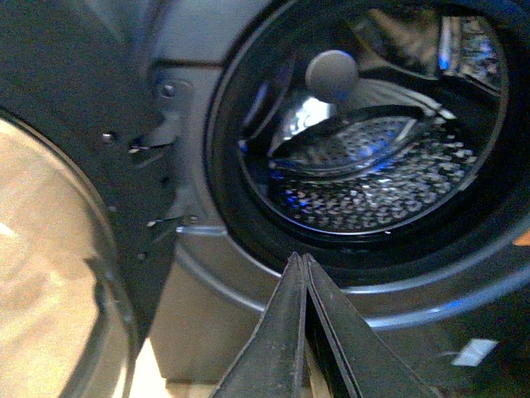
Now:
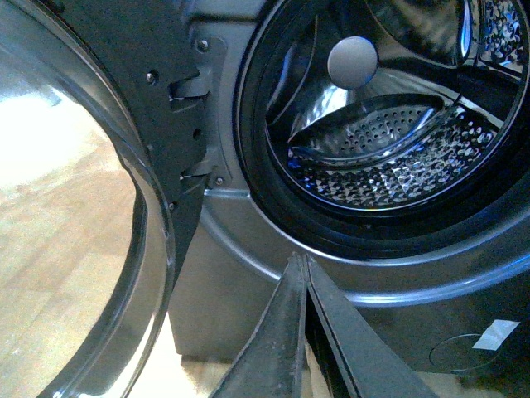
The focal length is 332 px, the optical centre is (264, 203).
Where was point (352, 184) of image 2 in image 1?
[335, 196]
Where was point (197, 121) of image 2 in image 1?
[165, 169]
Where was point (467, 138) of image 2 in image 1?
[449, 152]
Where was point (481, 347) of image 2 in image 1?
[461, 363]
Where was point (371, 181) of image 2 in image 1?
[354, 192]
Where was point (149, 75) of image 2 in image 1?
[107, 135]
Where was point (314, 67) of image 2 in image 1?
[294, 81]
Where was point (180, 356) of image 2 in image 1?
[164, 379]
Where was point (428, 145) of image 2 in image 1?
[410, 156]
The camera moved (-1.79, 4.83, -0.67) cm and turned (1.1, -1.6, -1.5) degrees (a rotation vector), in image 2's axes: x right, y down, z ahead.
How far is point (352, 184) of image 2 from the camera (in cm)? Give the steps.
Same point in image 1: (335, 196)
Lens distortion: small
With the camera's turn undone = (335, 196) rotated by (-1.1, 1.6, 1.5) degrees = (345, 204)
Shift in y = 204 - 184 = 20 px
Pixels from centre = 204 - 203 = 1 px
Depth = (focal length * move down - pixels from centre * move ahead) / shift = (332 * 4.83 - 1 * (-0.67)) / 20 = (1603.56 - (-0.67)) / 20 = 1604.23 / 20 = 80.2 cm
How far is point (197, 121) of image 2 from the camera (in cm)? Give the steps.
Same point in image 1: (165, 169)
Lens distortion: small
With the camera's turn undone = (165, 169) rotated by (-1.1, 1.6, 1.5) degrees = (176, 173)
Shift in y = 173 - 121 = 52 px
Pixels from centre = 173 - 203 = -30 px
Depth = (focal length * move down - pixels from centre * move ahead) / shift = (332 * 4.83 - (-30) * (-0.67)) / 52 = (1603.56 - 20.1) / 52 = 1583.46 / 52 = 30.5 cm
